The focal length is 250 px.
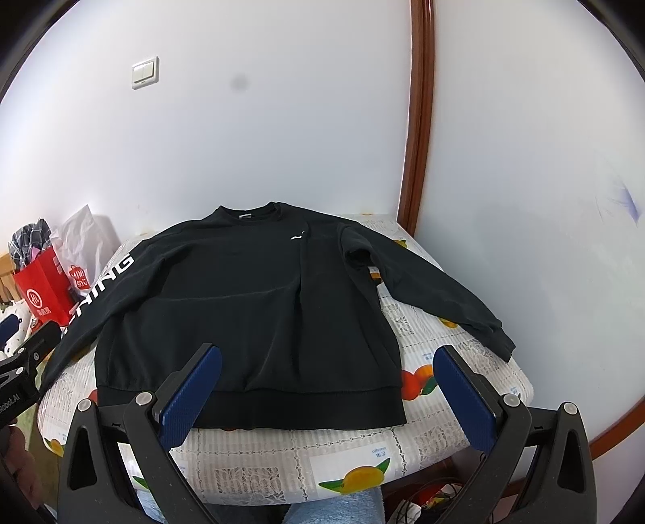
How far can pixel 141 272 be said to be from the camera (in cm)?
44.3

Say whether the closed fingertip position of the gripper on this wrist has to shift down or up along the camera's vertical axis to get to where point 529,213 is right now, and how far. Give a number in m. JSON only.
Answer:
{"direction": "up", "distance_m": 0.159}

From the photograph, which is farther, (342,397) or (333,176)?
(333,176)

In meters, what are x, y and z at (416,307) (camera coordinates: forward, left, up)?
(0.443, -0.170, -0.058)

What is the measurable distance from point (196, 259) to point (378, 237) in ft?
1.464

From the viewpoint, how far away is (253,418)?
0.882 ft

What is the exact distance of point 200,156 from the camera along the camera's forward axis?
556mm

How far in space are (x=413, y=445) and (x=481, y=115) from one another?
1.961 ft

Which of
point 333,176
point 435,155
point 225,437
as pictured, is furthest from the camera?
point 333,176

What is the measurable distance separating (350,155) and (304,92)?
0.229 meters

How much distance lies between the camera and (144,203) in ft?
1.925

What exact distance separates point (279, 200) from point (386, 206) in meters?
0.341

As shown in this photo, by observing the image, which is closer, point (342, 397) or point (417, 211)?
point (342, 397)

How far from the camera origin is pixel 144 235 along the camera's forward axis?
2.046ft

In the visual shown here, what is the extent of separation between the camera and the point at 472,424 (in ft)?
0.218

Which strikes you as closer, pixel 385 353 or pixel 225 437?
pixel 225 437

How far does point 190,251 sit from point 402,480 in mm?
620

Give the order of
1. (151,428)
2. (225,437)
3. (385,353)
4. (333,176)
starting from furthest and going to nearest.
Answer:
1. (333,176)
2. (385,353)
3. (225,437)
4. (151,428)

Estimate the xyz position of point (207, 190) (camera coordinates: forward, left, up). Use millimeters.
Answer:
(620, 344, 249)

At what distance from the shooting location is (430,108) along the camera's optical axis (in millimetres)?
476

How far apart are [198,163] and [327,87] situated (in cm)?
40.8

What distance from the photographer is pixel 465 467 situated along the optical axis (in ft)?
0.741

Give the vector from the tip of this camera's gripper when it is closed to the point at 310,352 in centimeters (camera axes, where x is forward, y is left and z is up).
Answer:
(21.8, 2.5, -7.4)

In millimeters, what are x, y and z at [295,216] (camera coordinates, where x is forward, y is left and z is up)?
(670, 86, 167)

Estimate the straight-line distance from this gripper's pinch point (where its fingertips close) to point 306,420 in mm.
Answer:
205

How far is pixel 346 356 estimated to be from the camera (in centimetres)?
34.2

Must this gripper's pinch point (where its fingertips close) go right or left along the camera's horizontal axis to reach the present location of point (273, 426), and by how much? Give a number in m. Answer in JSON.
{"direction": "left", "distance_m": 0.068}
